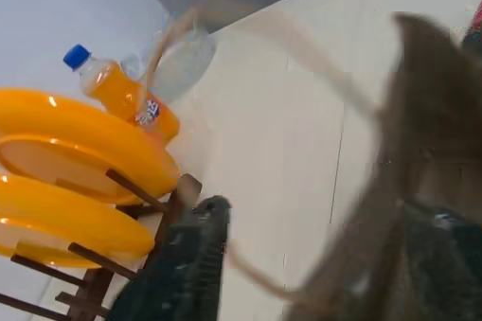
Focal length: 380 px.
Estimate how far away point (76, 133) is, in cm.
28.6
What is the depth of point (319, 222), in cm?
29.7
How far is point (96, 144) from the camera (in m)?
0.30
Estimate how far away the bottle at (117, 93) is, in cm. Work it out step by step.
True size ~ 15.3 cm
Endpoints: (69, 51), (170, 139)
Apparent size = sqrt((170 - 69)**2 + (139 - 51)**2) = 134 px
Depth = focal length * true size / apparent size = 380 * 15.3 / 134 = 43.4 cm
